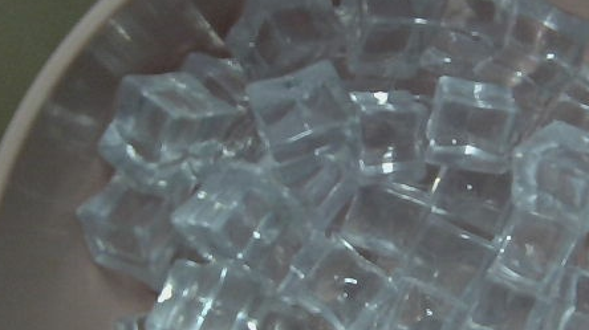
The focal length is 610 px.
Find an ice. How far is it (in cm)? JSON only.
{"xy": [287, 29], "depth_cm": 16.1}
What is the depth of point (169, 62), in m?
0.154
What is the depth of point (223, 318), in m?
0.164
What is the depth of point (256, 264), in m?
0.166
